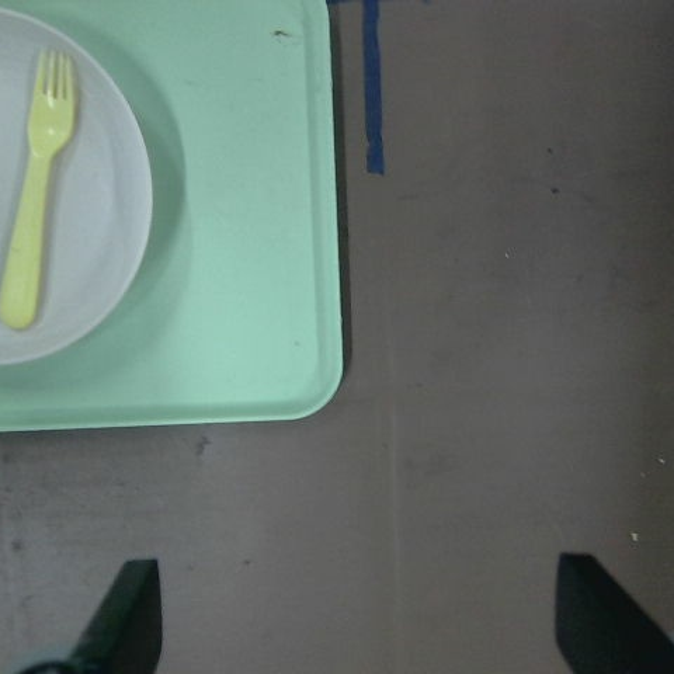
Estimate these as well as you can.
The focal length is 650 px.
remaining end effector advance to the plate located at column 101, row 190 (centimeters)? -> Approx. 24 cm.
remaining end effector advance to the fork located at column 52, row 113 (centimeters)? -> Approx. 23 cm.
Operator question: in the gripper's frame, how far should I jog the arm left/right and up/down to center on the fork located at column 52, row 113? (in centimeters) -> 16 cm left and 16 cm up.
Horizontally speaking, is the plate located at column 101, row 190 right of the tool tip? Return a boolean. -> False
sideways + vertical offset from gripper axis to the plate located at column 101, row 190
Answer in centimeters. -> 14 cm left and 12 cm up.
